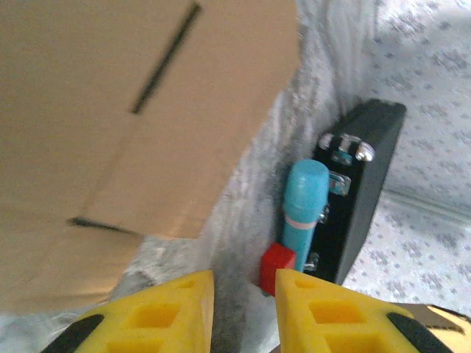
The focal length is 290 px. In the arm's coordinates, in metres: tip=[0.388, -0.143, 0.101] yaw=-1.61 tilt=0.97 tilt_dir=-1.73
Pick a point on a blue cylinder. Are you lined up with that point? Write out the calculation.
Blue cylinder: pixel (305, 202)
Where the gripper would land, going straight down: (105, 205)
Gap right in the image ≈ 0.184 m
Gap up in the image ≈ -0.099 m
Image right, in the arm's axes = (cos(yaw), sin(yaw)) = (cos(-1.61), sin(-1.61)) = (-0.039, -0.999)
Image up, in the arm's axes = (-sin(yaw), cos(yaw)) = (0.999, -0.039)
Move = gap right · image right + gap up · image up = 0.184 · (-0.039, -0.999) + (-0.099) · (0.999, -0.039) = (-0.106, -0.180) m
Goal = tip + move = (0.388, -0.143) + (-0.106, -0.180) = (0.282, -0.323) m
Distance to move = √((-0.106)² + (-0.180)²) = 0.209 m
Lined up (within 0.02 m)? 0.209 ≥ 0.02, so no
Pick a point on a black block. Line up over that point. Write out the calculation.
Black block: pixel (364, 184)
Where the gripper would land, going straight down: (105, 205)
Gap right in the image ≈ 0.275 m
Gap up in the image ≈ -0.111 m, ignoring height (the point only appears above the landing spot because of the viewpoint)
Image right, in the arm's axes = (cos(yaw), sin(yaw)) = (cos(-1.61), sin(-1.61)) = (-0.039, -0.999)
Image up, in the arm's axes = (-sin(yaw), cos(yaw)) = (0.999, -0.039)
Move = gap right · image right + gap up · image up = 0.275 · (-0.039, -0.999) + (-0.111) · (0.999, -0.039) = (-0.122, -0.270) m
Goal = tip + move = (0.388, -0.143) + (-0.122, -0.270) = (0.266, -0.413) m
Distance to move = √((-0.122)² + (-0.270)²) = 0.296 m
Already lined up (within 0.02 m)? 0.296 ≥ 0.02, so no
